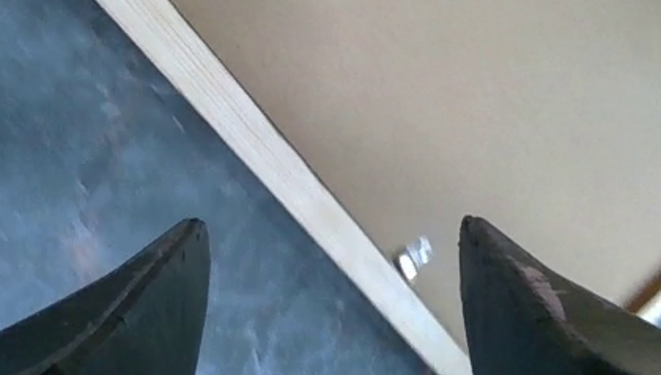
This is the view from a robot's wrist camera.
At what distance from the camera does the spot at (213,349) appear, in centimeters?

Approximately 26.4 cm.

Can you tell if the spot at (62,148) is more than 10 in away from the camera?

no

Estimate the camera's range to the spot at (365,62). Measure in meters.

The spot at (365,62) sits about 0.233 m away.

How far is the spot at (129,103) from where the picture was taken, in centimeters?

Around 21.1 cm.

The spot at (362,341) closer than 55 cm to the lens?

yes

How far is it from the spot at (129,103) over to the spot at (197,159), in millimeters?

Somewhere around 30 mm.

